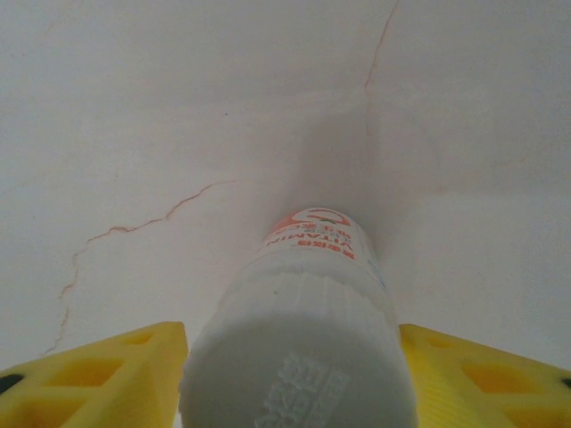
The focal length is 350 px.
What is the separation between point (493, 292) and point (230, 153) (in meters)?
0.112

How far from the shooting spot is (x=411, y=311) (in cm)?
13.6

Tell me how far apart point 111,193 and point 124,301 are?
4.8 cm

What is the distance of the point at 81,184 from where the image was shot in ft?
0.477

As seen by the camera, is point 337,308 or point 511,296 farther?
point 511,296

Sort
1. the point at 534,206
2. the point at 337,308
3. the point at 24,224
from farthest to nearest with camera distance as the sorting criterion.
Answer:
the point at 24,224
the point at 534,206
the point at 337,308

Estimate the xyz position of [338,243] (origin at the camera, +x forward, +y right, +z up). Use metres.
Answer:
(0.092, 0.014, -0.008)

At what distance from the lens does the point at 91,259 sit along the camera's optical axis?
0.499ft

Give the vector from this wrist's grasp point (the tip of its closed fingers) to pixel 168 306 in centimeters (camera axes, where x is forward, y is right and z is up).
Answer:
(5.7, -5.1, -0.6)

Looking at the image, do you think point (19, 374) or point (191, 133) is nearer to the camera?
point (19, 374)

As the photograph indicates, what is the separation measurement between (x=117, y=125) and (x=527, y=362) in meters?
0.149

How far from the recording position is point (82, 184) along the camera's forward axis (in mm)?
145

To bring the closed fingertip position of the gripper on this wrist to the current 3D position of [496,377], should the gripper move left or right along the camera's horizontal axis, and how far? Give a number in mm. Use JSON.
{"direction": "right", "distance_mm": 42}

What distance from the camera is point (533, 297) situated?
0.129 metres

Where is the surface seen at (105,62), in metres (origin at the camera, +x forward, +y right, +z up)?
(0.134, -0.069, 0.058)

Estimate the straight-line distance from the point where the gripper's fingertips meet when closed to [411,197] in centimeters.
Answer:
6.9

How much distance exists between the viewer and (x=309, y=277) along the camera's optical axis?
0.069 metres

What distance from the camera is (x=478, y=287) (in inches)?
5.15

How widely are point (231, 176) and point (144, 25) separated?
0.064 metres

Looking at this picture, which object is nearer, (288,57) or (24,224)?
(288,57)

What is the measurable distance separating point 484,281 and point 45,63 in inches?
7.46

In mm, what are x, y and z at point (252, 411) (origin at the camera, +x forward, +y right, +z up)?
(58, -5, -33)

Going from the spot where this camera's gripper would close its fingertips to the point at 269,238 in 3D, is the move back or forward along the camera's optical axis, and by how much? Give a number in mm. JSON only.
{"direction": "forward", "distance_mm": 20}

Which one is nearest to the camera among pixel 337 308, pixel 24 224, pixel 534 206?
pixel 337 308

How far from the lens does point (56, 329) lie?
6.38 inches

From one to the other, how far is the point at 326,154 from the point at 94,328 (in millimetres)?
130

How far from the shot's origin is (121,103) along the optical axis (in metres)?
0.136
